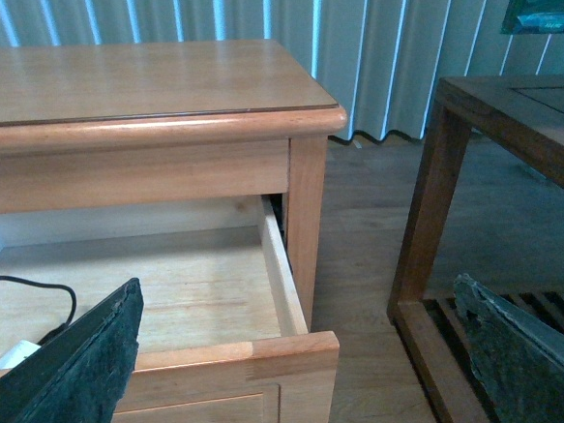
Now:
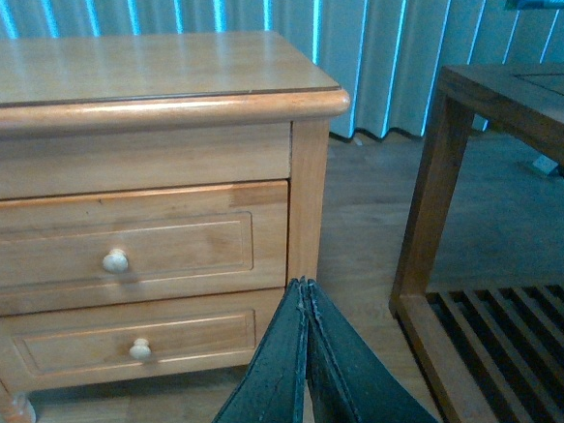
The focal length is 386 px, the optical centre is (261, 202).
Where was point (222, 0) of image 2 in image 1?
[221, 3]
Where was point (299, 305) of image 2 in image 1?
on the gripper
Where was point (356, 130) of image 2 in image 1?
[355, 132]
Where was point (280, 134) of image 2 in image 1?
[278, 149]
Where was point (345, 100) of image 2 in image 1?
[343, 117]
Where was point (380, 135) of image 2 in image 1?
[379, 137]
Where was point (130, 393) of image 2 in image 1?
hidden
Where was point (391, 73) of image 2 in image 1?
[390, 76]
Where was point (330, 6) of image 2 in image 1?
[330, 9]
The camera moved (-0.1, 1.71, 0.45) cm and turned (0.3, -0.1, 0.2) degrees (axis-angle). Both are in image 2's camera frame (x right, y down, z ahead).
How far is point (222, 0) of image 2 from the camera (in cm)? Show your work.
Match in image 1: (221, 3)
Lens distortion: small
Corrected for the turn = (221, 3) rotated by (-0.3, 0.1, -0.2) degrees = (221, 6)
Parallax in y = 6 - 0 = 6 px, too small to triangulate
Depth by eye ≈ 125.0 cm
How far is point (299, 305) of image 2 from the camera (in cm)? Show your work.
Match in image 1: it moves with the camera, so can't triangulate
Depth by eye ≈ 8.6 cm
